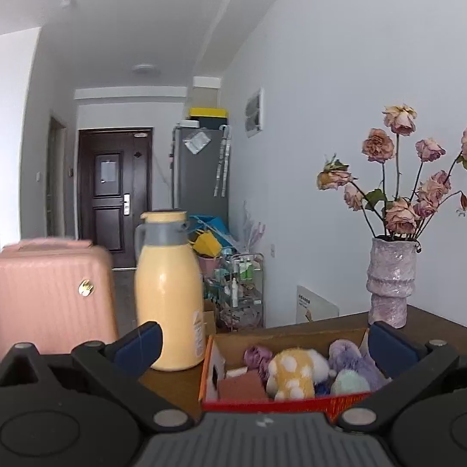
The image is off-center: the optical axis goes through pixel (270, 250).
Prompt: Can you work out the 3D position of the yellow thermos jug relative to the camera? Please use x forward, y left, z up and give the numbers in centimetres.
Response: (58.1, 18.4, -8.1)

